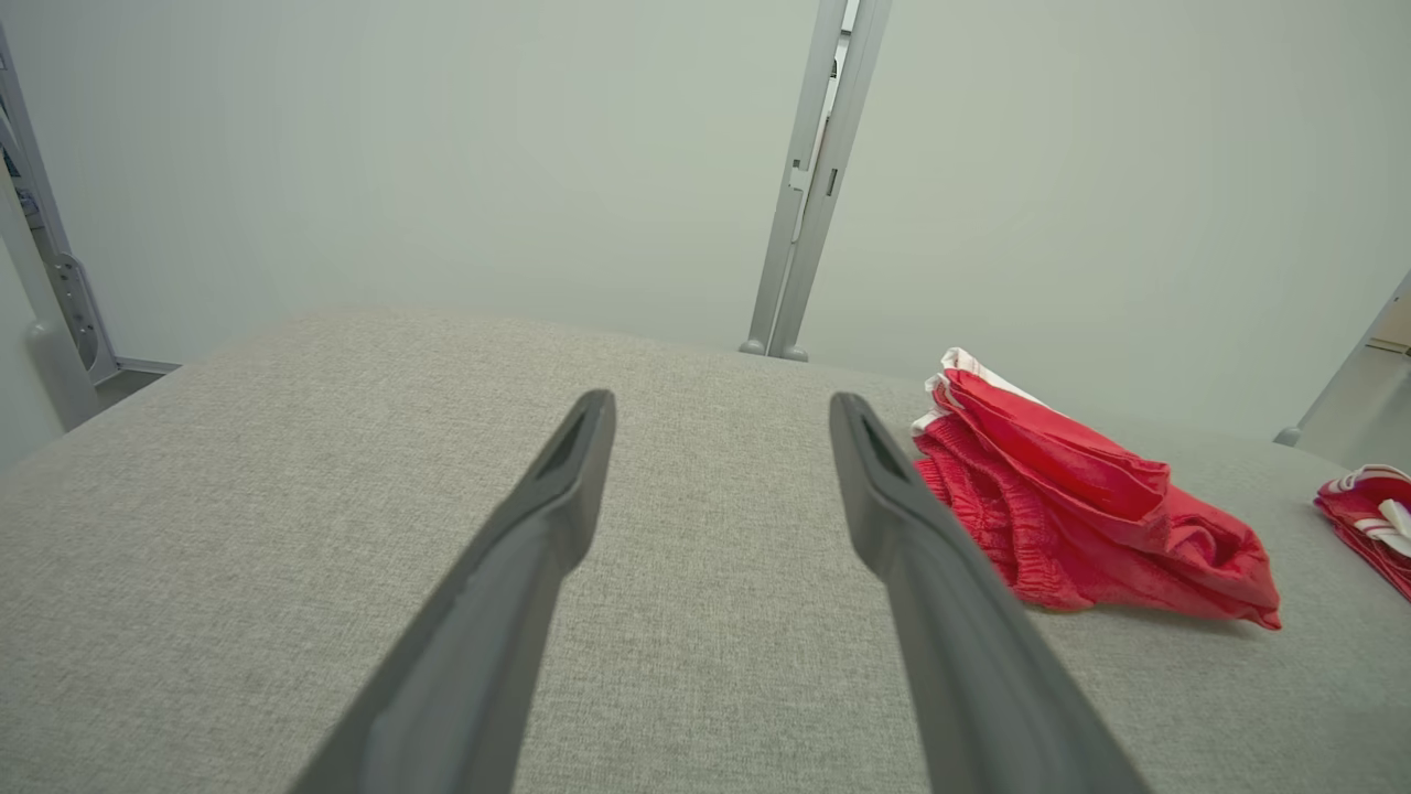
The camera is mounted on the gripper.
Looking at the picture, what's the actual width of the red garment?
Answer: 84mm.
